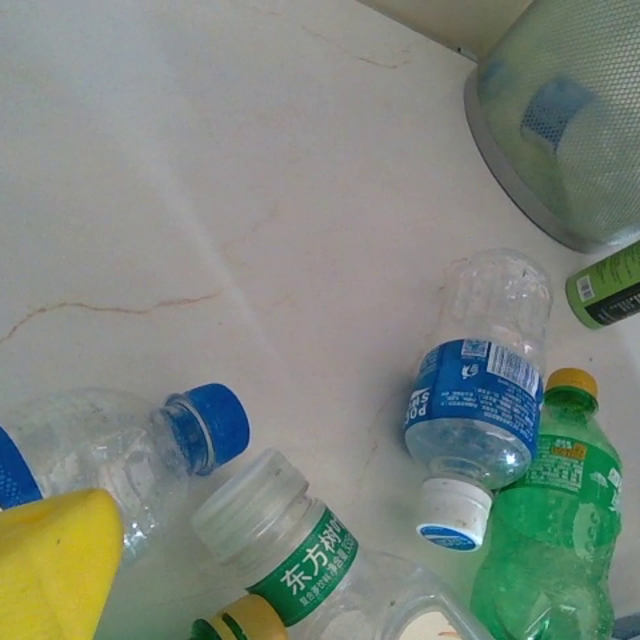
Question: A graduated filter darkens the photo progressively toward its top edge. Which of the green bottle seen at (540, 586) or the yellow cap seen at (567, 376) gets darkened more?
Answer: the yellow cap

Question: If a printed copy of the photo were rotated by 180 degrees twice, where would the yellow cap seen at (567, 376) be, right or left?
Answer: right

